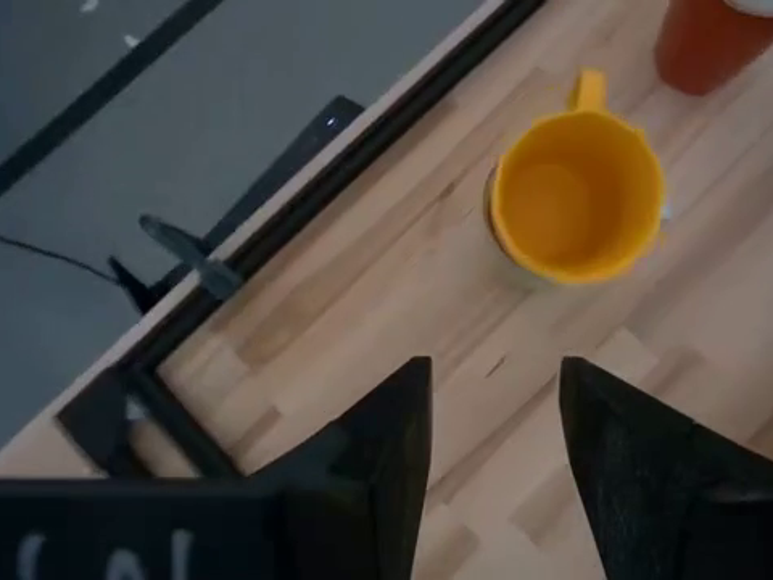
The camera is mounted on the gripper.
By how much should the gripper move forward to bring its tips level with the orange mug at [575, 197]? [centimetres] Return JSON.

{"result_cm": 23.8}

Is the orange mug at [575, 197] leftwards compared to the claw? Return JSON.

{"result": false}

